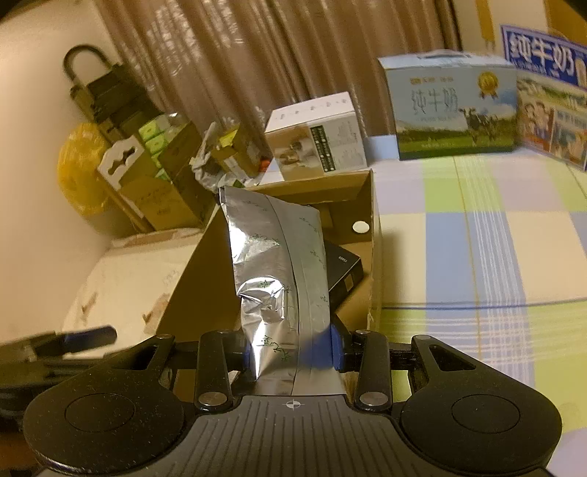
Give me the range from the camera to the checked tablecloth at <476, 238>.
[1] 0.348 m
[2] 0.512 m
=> 1
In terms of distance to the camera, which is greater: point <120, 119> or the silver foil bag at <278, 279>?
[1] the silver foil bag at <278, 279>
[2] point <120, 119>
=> 2
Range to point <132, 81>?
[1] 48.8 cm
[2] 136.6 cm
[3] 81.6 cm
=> 2
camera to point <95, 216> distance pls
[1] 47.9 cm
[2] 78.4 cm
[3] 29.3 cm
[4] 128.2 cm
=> 4
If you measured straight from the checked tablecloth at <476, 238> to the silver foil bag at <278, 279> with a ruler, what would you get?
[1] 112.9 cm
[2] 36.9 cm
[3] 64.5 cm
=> 2
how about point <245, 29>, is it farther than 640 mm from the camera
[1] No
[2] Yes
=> 2
